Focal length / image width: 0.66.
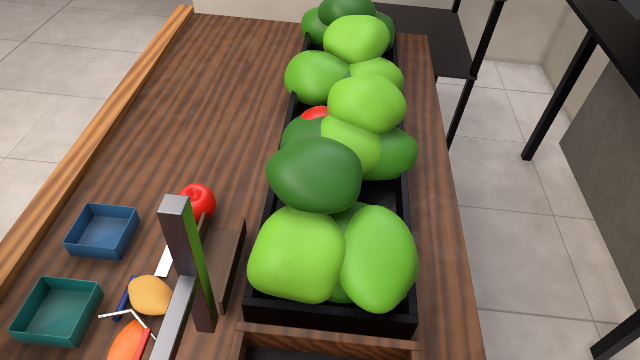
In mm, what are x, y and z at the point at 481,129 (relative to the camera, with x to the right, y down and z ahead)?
(1052, -329, 2760)

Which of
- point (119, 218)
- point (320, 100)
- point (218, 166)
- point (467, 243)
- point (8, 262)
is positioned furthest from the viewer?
point (467, 243)

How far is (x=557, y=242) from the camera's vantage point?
2150 millimetres

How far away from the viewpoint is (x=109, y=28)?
3381 mm

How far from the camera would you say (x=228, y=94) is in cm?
142.5

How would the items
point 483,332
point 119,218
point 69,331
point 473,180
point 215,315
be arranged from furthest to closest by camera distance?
point 473,180 → point 483,332 → point 119,218 → point 69,331 → point 215,315

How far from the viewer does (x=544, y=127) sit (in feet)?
7.825

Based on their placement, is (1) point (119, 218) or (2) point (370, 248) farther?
(1) point (119, 218)

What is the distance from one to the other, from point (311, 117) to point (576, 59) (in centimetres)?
165.3

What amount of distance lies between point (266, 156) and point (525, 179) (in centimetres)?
182.6

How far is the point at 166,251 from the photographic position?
0.975m

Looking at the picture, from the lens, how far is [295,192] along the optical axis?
0.867 meters

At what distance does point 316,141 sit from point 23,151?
7.167ft

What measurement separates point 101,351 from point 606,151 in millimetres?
2260

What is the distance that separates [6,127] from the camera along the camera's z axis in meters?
2.501

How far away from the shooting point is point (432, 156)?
1269 mm

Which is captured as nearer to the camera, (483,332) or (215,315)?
(215,315)

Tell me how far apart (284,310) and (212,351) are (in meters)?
0.164

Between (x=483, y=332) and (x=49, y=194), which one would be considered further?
(x=483, y=332)

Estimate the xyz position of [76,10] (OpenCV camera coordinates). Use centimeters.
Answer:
(-204.4, -142.3, 355.7)

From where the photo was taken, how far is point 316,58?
1.319 metres

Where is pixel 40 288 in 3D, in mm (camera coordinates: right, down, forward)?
(-572, 222, 867)

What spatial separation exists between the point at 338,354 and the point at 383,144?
1.734ft
